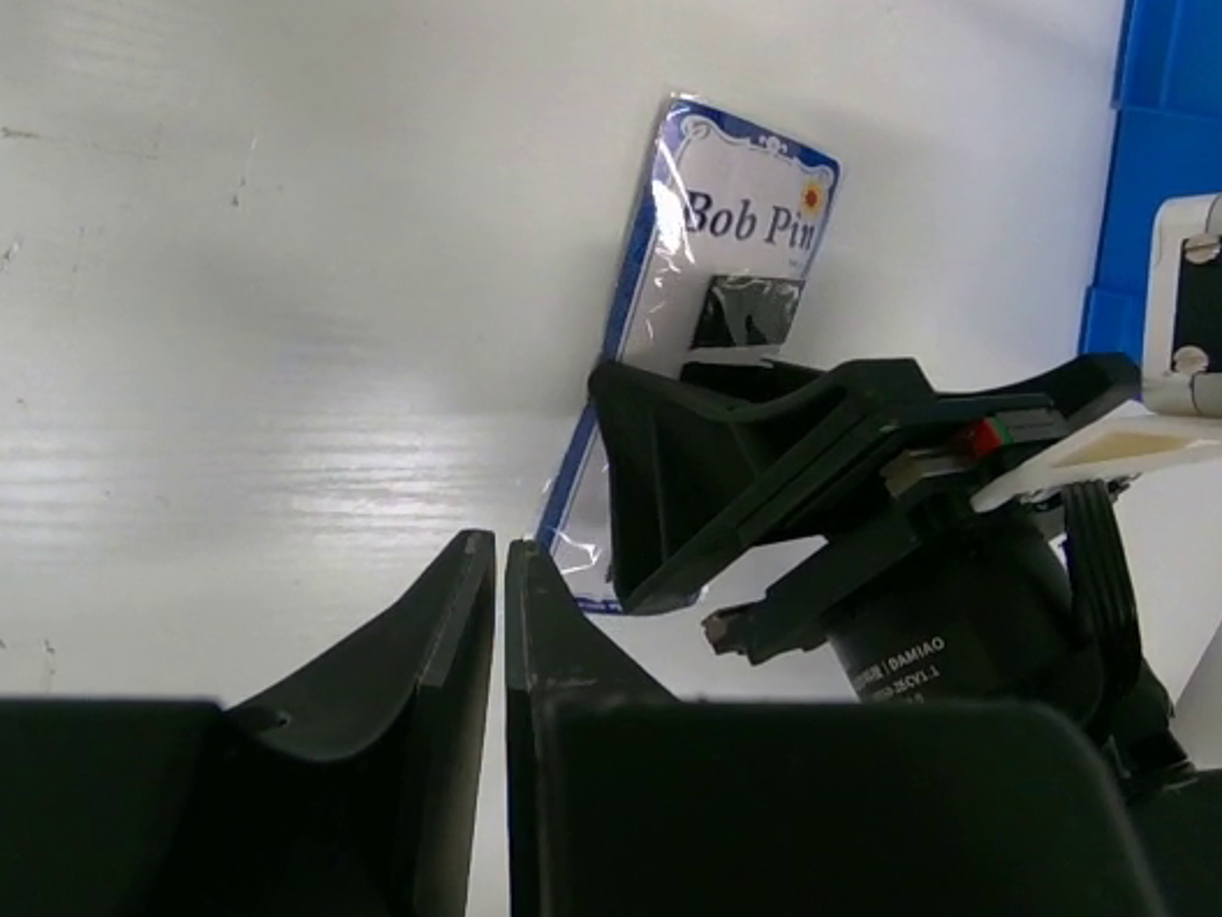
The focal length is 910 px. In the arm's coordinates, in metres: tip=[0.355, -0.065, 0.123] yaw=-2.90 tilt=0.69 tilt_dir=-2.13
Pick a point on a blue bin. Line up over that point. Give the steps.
Blue bin: at (1193, 86)
Where the gripper would land: (295, 365)
Offset right in the picture ≈ 0.331 m
Offset up in the picture ≈ 0.064 m
Picture right, in the arm's axes = (cos(yaw), sin(yaw)) = (cos(-2.90), sin(-2.90)) = (-0.971, -0.239)
Picture up, in the arm's axes = (-sin(yaw), cos(yaw)) = (0.239, -0.971)
Move = offset right * picture right + offset up * picture up = 0.331 * (-0.971, -0.239) + 0.064 * (0.239, -0.971) = (-0.306, -0.141) m
New position = tip + move = (0.355, -0.065) + (-0.306, -0.141) = (0.049, -0.206) m
Distance to move = sqrt((-0.306)^2 + (-0.141)^2) = 0.337 m
Already lined up (within 0.02 m)? 0.337 >= 0.02, so no
